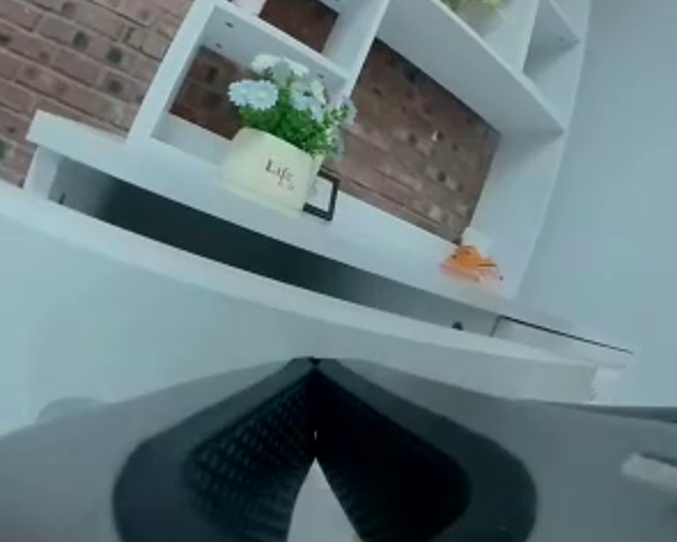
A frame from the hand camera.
**Depth to the surface at (366,86), please. Report lengths in centimeters. No need to be exact. Digits only.**
88

**Which lies at the greater depth: the surface at (180,194) or the surface at (232,47)?**
surface at (232,47)

**How far from the camera would you say the surface at (439,161) is? Report lengths in centimeters. No need to be exact. Digits only.**
109

**From this vantage point, how far off is the surface at (159,152)? Report lengths in centimeters. No need to be exact. Digits only.**
44

